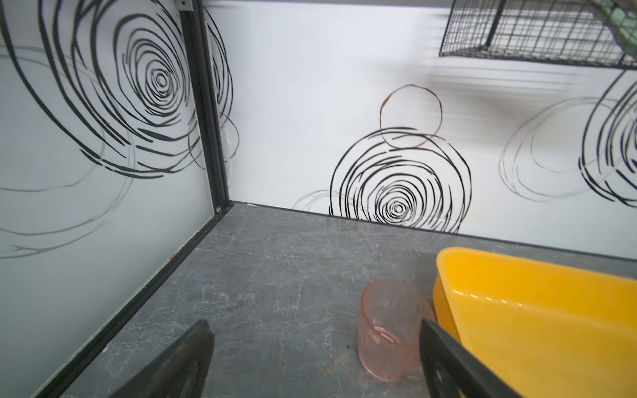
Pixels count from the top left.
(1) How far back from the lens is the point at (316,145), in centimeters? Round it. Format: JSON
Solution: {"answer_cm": 50}
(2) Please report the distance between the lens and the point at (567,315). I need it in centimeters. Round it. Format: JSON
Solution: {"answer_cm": 31}
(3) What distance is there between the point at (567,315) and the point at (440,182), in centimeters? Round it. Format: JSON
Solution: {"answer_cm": 27}
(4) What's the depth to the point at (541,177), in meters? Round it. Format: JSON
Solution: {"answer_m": 0.45}
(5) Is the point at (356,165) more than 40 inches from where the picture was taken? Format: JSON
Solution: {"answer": false}
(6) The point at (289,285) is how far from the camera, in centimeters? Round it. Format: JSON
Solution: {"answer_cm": 34}
